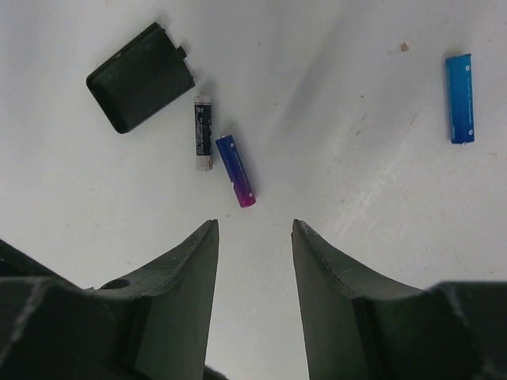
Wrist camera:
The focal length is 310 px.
[request] From the camera's view, does putting your hand on the right side of the blue battery at x=459, y=97 and pushing move the blue battery at x=459, y=97 toward the bluish-purple battery at x=235, y=170?
[reply] yes
[request] If this photo were rotated 90 degrees counterclockwise, would the blue battery at x=459, y=97 end up above or below the bluish-purple battery at x=235, y=170?
[reply] above
